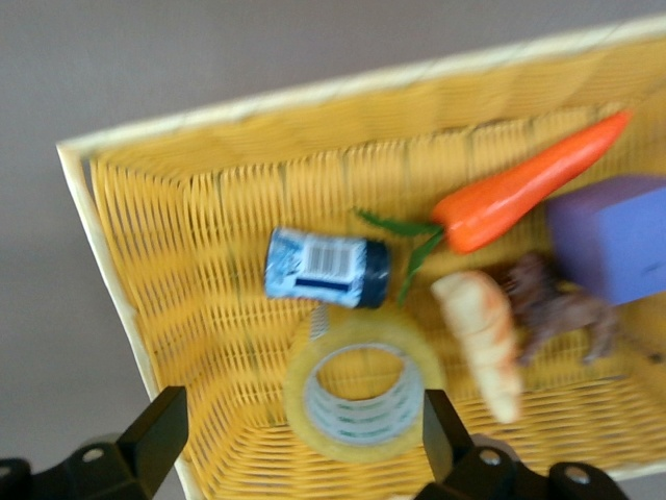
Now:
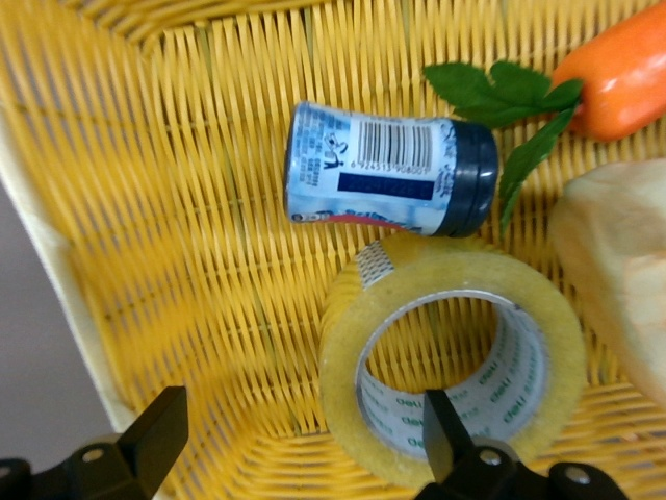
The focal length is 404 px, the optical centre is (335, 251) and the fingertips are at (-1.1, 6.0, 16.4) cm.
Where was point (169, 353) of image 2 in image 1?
[189, 372]
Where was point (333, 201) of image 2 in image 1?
[292, 291]
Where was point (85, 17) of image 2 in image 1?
[149, 176]
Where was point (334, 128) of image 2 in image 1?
[293, 250]
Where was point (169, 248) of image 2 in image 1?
[190, 304]
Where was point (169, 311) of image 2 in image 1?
[189, 345]
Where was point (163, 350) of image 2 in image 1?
[186, 370]
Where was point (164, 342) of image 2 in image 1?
[187, 364]
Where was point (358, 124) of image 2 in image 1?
[308, 248]
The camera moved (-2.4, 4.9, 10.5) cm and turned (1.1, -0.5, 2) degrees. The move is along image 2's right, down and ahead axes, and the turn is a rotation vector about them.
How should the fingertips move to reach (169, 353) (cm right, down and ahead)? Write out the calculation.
In image 1: (189, 372)
Lens distortion: small
Without the rotation = (189, 372) rotated by (-1.1, 0.5, -2) degrees = (197, 385)
Parallax in y = 385 - 353 = 32 px
Pixels from centre = 385 - 251 = 134 px
Depth = (focal length × move down - pixels from centre × move ahead) / parallax = (404 × 4.9 - 134 × 10.5) / 32 = (1979.6 - 1407) / 32 = 572.6 / 32 = 17.9 cm
Right of the camera = (x - centre x) × depth / focal length = (169 - 335) × 17.9 / 404 = -7.4 cm
Down from the camera = (y - centre y) × depth / focal length = (353 - 251) × 17.9 / 404 = 4.5 cm
From the fingertips = (right, down, depth) - fingertips = (-7.4, 4.5, 17.9) - (-1.1, 6.0, 16.4) = (-6.3, -1.5, 1.5) cm
Would closing now pinch that exact spot? no
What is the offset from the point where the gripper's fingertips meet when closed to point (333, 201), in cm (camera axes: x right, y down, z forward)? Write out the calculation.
In image 1: (292, 291)
Lens distortion: small
Without the rotation = (292, 291) rotated by (-1.1, 0.5, -2) degrees = (297, 300)
Parallax in y = 300 - 201 = 99 px
Pixels from centre = 300 - 251 = 49 px
Depth = (focal length × move down - pixels from centre × move ahead) / parallax = (404 × 4.9 - 49 × 10.5) / 99 = (1979.6 - 514.5) / 99 = 1465.1 / 99 = 14.8 cm
Right of the camera = (x - centre x) × depth / focal length = (333 - 335) × 14.8 / 404 = -0.1 cm
Down from the camera = (y - centre y) × depth / focal length = (201 - 251) × 14.8 / 404 = -1.8 cm
From the fingertips = (right, down, depth) - fingertips = (-0.1, -1.8, 14.8) - (-1.1, 6.0, 16.4) = (1.0, -7.8, -1.6) cm
Would closing now pinch that exact spot? no
